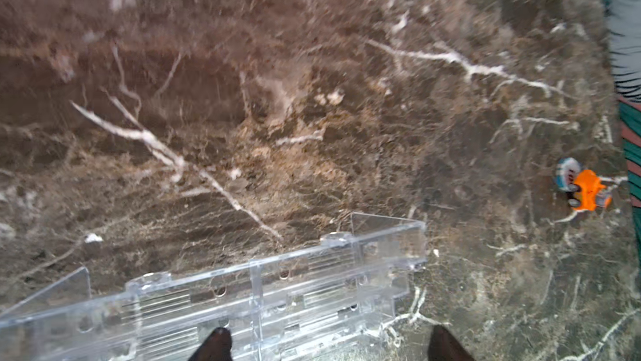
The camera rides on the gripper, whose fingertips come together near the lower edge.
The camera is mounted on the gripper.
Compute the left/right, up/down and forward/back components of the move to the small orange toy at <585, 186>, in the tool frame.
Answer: Right 0.310 meters / down 0.088 meters / forward 0.251 meters
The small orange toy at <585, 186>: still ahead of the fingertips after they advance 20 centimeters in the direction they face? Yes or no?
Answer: Yes
